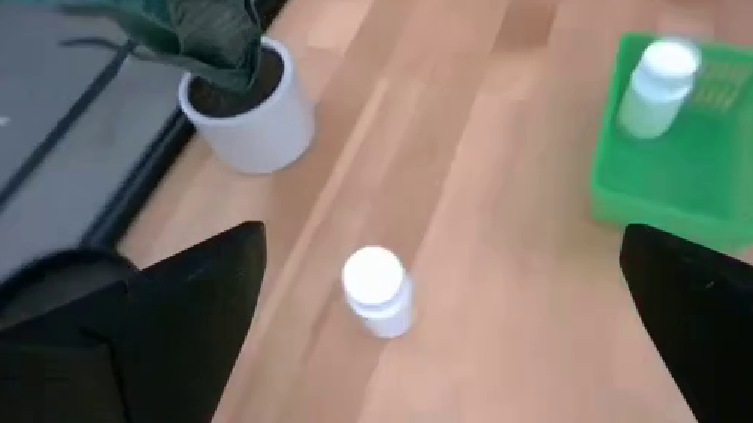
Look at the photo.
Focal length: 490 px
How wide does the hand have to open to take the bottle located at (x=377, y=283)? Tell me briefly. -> 0.040 m, roughly.
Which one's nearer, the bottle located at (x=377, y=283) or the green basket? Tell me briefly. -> The nearer one is the bottle.
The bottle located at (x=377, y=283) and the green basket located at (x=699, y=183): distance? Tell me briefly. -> Roughly 0.259 m in a straight line.
